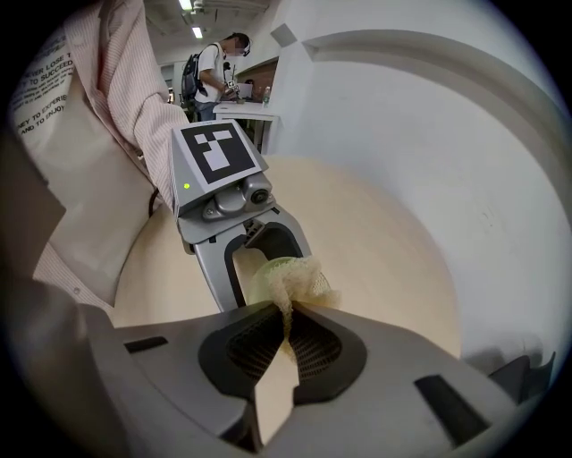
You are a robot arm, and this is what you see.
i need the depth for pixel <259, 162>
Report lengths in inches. 4.7 inches
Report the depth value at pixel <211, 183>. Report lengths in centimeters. 8.7 centimeters
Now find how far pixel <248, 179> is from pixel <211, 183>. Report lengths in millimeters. 34 millimeters
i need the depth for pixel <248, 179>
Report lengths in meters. 0.111 meters
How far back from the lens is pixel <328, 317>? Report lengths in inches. 3.0 inches
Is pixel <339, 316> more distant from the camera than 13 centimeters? no
